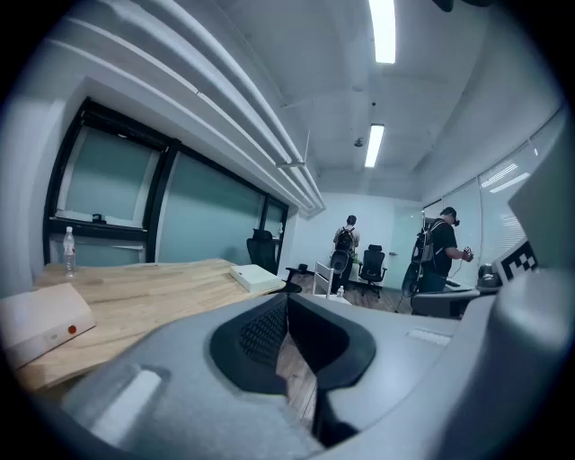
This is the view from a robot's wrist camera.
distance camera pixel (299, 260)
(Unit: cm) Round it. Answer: 405 centimeters
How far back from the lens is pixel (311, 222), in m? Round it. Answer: 4.09 meters
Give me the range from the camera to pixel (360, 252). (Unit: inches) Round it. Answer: 133 inches
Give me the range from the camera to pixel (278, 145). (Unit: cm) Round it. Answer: 141 centimeters
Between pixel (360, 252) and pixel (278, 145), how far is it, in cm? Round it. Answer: 330 centimeters
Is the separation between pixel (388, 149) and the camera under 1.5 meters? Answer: No
